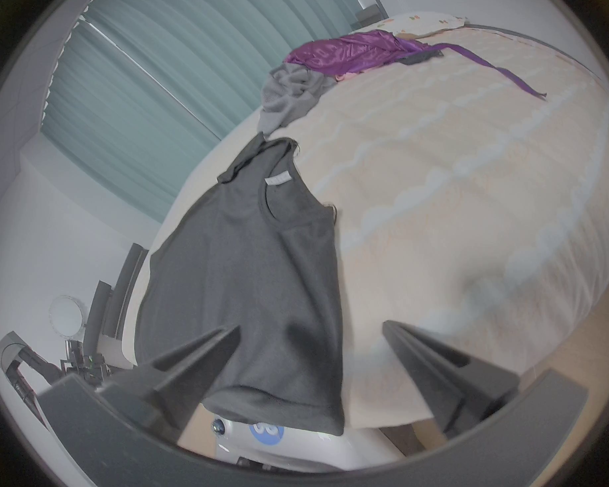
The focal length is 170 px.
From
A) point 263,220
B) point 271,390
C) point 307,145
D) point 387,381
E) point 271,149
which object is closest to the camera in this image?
point 387,381

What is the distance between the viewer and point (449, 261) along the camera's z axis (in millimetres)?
77

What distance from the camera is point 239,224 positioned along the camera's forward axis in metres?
0.22

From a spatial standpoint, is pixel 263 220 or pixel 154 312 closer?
pixel 263 220

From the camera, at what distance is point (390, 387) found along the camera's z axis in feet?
0.23

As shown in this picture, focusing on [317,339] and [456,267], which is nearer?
[456,267]

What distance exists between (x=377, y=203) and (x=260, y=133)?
341 millimetres

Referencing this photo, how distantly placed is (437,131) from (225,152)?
74.8 cm

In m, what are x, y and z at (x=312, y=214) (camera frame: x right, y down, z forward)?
(0.007, -0.027, 0.155)

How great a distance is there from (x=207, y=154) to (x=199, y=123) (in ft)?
1.07

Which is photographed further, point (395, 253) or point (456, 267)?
point (395, 253)

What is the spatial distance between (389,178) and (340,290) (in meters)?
0.10

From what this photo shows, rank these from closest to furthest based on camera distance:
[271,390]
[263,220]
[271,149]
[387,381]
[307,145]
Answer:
[387,381]
[271,390]
[263,220]
[307,145]
[271,149]

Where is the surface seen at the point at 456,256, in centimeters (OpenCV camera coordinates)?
(8.4, 0.8, 7.6)

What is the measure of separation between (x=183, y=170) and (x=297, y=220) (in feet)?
6.86

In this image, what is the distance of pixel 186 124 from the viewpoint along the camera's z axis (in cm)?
120.2

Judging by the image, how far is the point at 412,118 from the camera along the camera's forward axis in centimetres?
14.0

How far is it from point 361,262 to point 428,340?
0.06 metres

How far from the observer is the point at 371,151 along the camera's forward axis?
150 mm

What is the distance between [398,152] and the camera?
0.13m

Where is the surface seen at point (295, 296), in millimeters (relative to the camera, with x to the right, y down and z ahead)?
(-7, 39, 123)

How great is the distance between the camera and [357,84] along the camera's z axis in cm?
26.7

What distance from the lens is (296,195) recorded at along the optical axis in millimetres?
184
